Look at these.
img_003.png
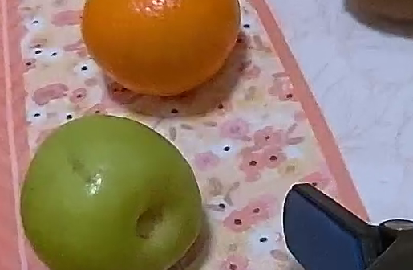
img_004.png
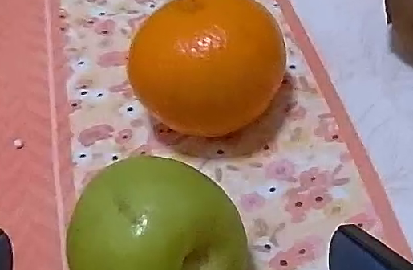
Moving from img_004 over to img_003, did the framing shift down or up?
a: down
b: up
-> a
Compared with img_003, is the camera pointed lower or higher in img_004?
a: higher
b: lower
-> a
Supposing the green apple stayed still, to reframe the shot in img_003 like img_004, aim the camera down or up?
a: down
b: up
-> b
